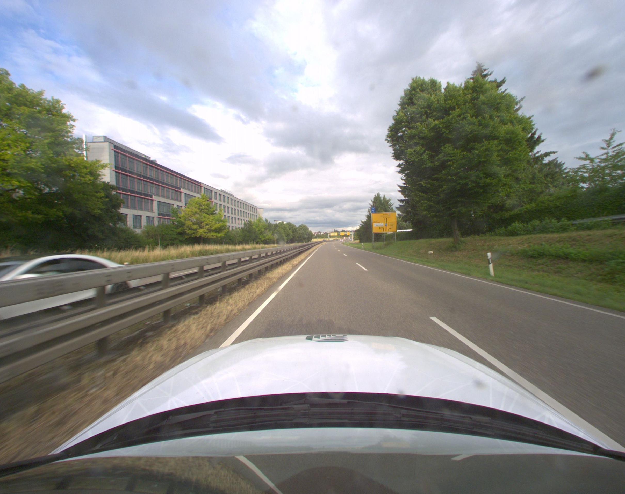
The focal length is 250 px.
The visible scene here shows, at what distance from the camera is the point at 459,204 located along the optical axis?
17.1 metres

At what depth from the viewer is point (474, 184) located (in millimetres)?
15178

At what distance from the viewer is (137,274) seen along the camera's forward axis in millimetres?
3829

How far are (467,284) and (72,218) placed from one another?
3365cm

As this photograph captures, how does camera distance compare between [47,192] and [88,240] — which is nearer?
[47,192]

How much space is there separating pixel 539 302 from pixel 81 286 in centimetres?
844

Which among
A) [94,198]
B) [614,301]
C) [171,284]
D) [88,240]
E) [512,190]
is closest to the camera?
[171,284]

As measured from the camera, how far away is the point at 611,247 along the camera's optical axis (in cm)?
911

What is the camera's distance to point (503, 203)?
75.2 feet

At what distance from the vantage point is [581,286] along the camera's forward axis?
7575mm

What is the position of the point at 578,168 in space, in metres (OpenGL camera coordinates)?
(18.30, 5.32, -16.26)

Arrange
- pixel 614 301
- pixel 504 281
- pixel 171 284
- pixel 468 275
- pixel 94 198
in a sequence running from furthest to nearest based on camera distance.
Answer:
1. pixel 94 198
2. pixel 468 275
3. pixel 504 281
4. pixel 614 301
5. pixel 171 284

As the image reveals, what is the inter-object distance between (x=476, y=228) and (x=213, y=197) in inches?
2861

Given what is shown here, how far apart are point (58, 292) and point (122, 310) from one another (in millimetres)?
653

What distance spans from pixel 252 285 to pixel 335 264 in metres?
8.11

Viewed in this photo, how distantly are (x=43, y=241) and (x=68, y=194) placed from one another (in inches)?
188

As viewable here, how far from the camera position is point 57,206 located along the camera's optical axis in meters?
23.4

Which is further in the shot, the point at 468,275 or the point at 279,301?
the point at 468,275

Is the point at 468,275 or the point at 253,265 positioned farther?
the point at 468,275

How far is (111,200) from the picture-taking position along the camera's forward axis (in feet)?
91.7

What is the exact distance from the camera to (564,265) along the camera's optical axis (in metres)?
10.2

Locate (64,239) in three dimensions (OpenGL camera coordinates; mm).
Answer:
(-22384, 704, -23829)

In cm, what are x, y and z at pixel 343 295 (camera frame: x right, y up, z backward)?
(87, -130, -686)
